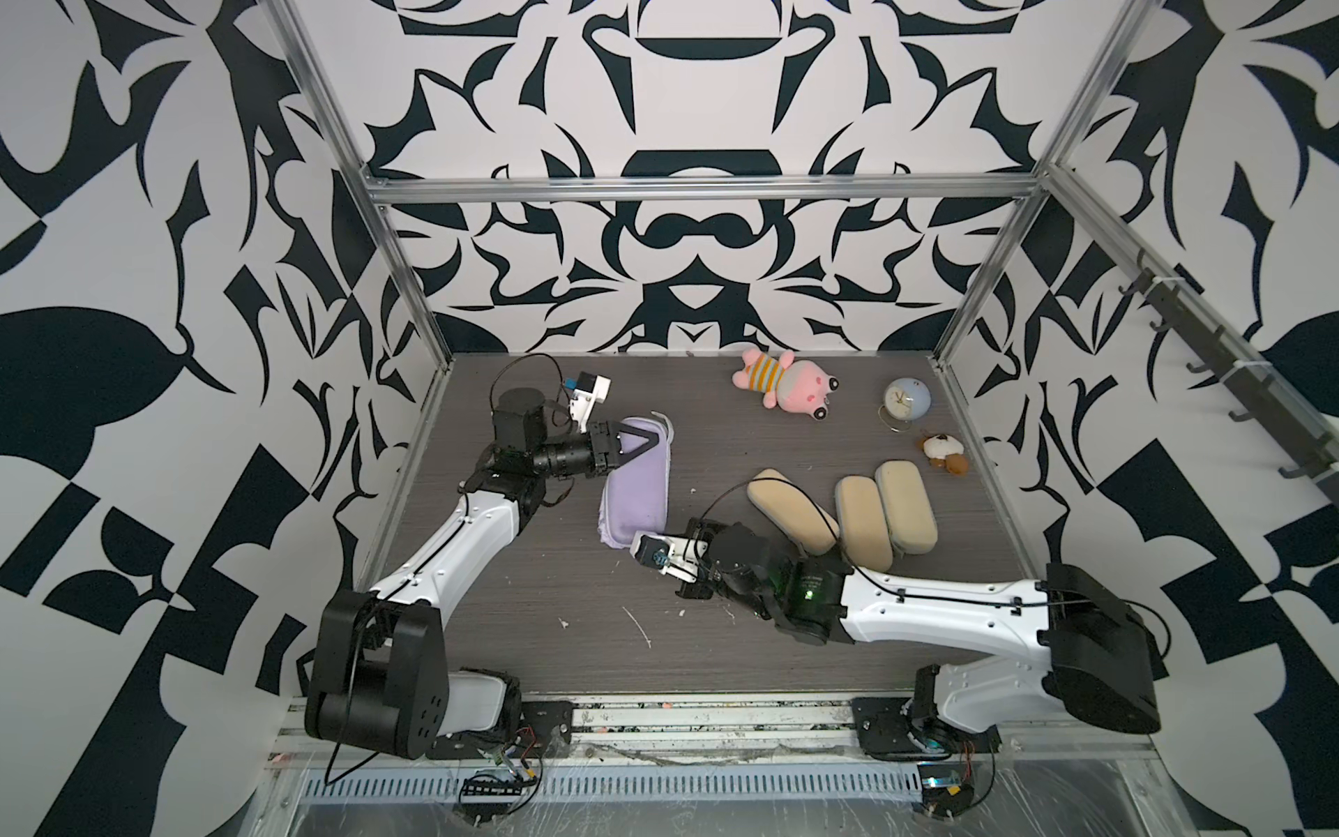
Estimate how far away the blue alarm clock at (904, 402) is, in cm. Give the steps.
True span: about 10.9 cm
Edges: (885, 421), (924, 382)
Span in the image = sqrt((924 - 885)^2 + (421 - 382)^2) = 55 px
Focal length: about 530 px
Depth = focal length * true span / span in the image = 530 * 10.9 / 55 = 105.0 cm
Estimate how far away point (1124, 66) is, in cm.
78.6
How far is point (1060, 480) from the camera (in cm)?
90.8
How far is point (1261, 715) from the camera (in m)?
0.610
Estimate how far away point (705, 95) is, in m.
0.846
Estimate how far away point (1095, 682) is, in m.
0.405
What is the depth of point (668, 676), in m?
0.800
